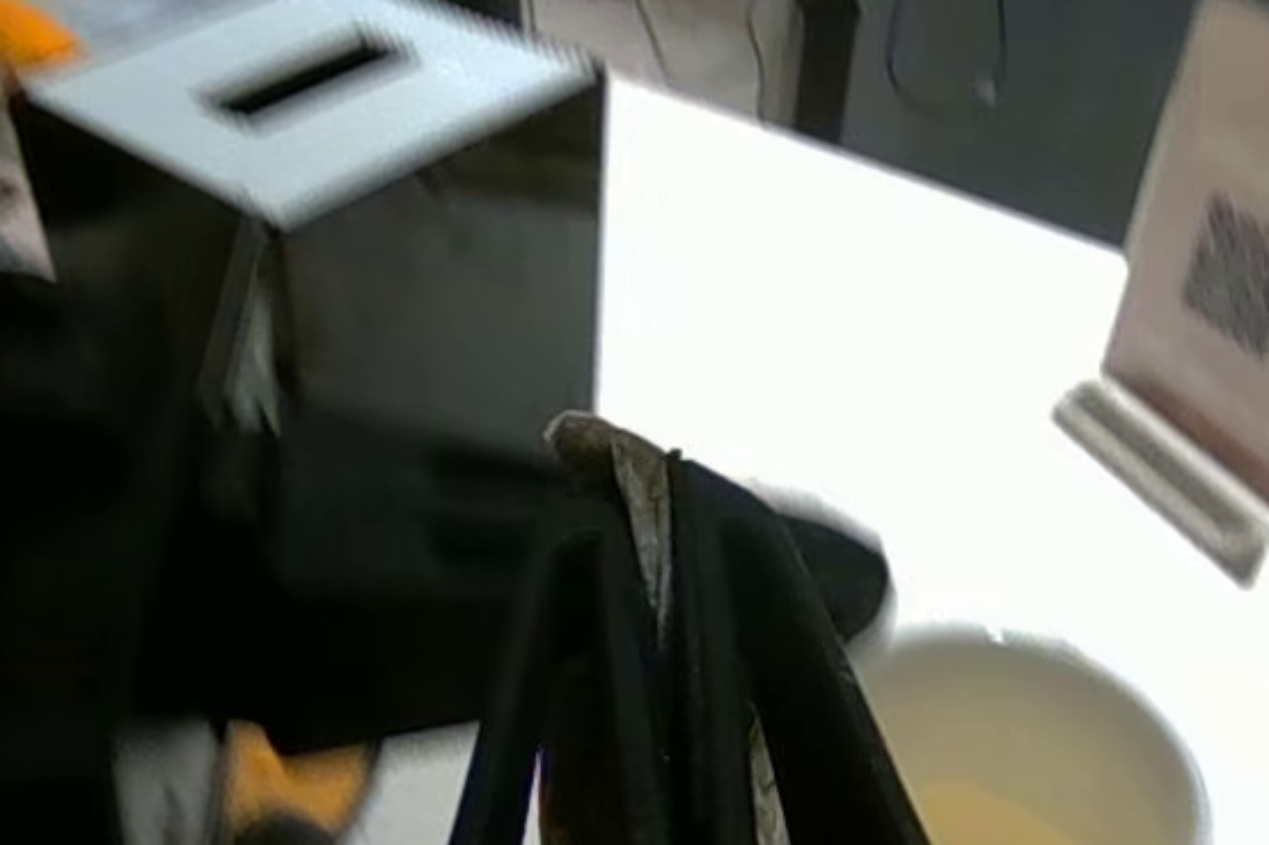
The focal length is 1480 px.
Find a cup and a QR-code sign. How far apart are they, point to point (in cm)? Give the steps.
Cup: at (1043, 763), depth: about 35.3 cm
QR-code sign: at (1247, 266), depth: about 49.3 cm
Gap in the image plane: about 19.1 cm
Depth gap = 49.3 - 35.3 = 14.0 cm
Total distance = sqrt(gap in the image plane^2 + depth gap^2) = sqrt(19.1^2 + 14.0^2) = 23.7 cm
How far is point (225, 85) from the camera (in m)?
0.465
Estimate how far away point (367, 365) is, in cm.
44.4
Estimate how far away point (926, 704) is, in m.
0.358
